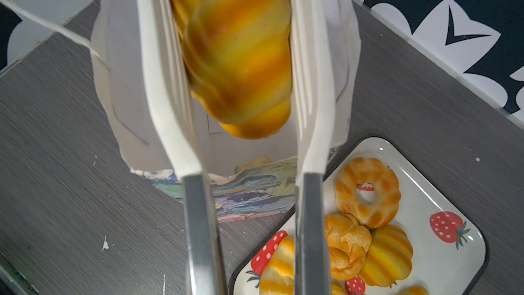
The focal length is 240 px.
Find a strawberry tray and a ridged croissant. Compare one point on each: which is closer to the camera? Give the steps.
Strawberry tray: at (451, 257), depth ~ 38.4 cm
Ridged croissant: at (386, 266), depth ~ 34.3 cm
Depths: 34.3 < 38.4
Answer: ridged croissant
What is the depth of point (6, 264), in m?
0.343
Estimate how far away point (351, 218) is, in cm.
35.9
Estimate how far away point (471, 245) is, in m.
0.389
